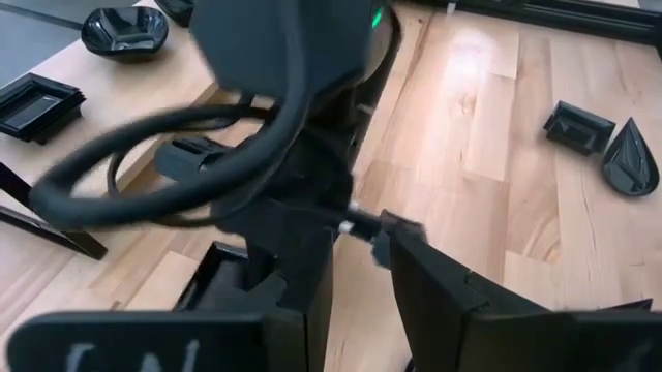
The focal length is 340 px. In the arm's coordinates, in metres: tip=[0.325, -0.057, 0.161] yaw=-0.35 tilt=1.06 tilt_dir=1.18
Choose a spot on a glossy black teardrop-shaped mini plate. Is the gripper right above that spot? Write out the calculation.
Glossy black teardrop-shaped mini plate: pixel (631, 174)
Spot straight below the gripper: (333, 370)
Gap right in the image: about 0.303 m
Gap up in the image: about 0.176 m
Image right, in the arm's axes = (cos(yaw), sin(yaw)) = (cos(-0.35), sin(-0.35)) = (0.939, -0.343)
Image up, in the arm's axes = (-sin(yaw), cos(yaw)) = (0.343, 0.939)
Move = gap right * image right + gap up * image up = 0.303 * (0.939, -0.343) + 0.176 * (0.343, 0.939) = (0.345, 0.061) m
New position = tip + move = (0.325, -0.057) + (0.345, 0.061) = (0.670, 0.004) m
Distance to move = sqrt(0.345^2 + 0.061^2) = 0.350 m
Lined up (within 0.02 m)? 0.350 >= 0.02, so no
